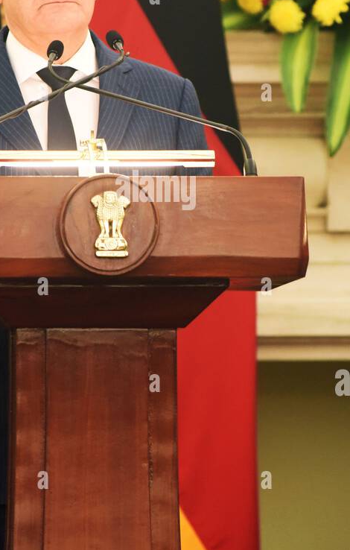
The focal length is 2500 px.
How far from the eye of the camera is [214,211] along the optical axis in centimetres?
295

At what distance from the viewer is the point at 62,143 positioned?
12.8ft

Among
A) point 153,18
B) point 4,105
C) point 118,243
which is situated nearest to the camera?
point 118,243

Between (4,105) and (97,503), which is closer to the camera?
(97,503)

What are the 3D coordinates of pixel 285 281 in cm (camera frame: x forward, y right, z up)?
(320, 14, -1)

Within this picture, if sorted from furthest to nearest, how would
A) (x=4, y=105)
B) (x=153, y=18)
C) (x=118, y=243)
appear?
1. (x=153, y=18)
2. (x=4, y=105)
3. (x=118, y=243)

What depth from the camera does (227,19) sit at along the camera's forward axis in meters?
6.59

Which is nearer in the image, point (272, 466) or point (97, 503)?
point (97, 503)

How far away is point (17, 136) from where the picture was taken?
382cm

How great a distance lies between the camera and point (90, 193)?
9.35 feet

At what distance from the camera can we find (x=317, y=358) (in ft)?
21.7

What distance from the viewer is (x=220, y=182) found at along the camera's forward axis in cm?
296

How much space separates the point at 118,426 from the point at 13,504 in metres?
0.17

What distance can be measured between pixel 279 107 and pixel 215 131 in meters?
0.49

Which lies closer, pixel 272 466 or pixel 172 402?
pixel 172 402

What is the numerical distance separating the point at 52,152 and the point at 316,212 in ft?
11.5

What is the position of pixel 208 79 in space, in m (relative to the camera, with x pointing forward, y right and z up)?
(6.10, 0.08, 0.48)

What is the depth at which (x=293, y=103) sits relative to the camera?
6.32m

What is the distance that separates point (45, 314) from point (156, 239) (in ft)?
0.98

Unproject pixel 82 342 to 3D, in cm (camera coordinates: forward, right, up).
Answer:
(320, -12, -9)

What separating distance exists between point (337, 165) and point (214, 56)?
66 cm

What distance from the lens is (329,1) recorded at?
20.6ft

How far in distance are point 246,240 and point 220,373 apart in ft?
10.1
